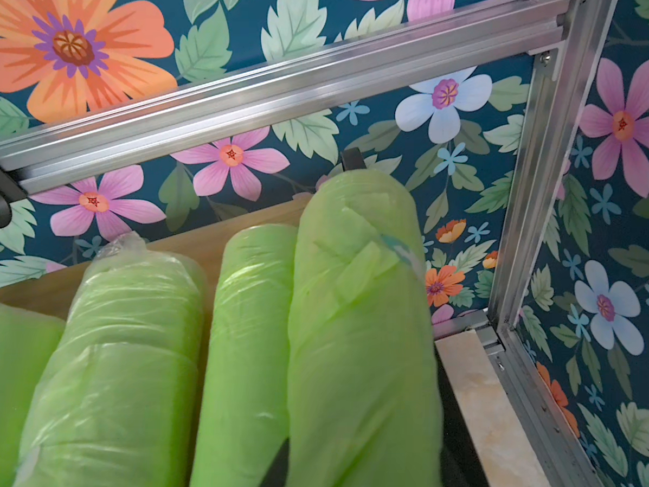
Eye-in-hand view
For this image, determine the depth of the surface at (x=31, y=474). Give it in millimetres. 118 mm.
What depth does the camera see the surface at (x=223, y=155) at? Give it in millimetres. 321 mm.
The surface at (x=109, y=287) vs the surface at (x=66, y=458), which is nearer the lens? The surface at (x=66, y=458).
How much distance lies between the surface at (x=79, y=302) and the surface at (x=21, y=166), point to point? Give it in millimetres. 161 mm.
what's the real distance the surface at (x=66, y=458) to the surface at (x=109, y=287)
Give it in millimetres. 63 mm.
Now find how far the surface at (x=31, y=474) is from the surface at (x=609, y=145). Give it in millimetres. 395 mm.
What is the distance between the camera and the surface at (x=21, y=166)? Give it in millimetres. 266 mm.
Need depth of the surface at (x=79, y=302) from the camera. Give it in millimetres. 163 mm.
